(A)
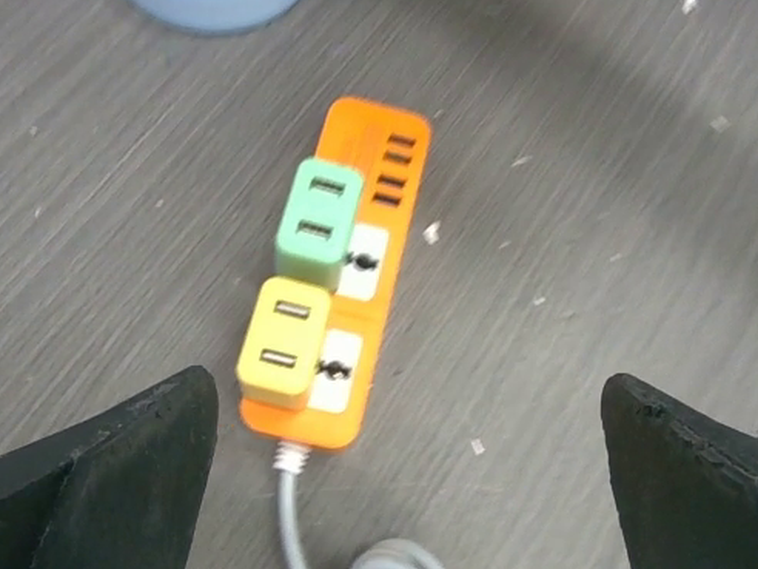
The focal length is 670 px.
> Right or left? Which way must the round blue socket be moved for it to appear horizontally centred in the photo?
Right.
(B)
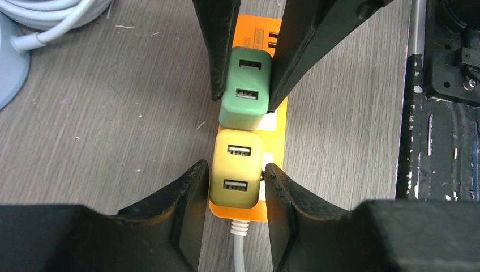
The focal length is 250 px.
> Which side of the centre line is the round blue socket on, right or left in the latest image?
Left.
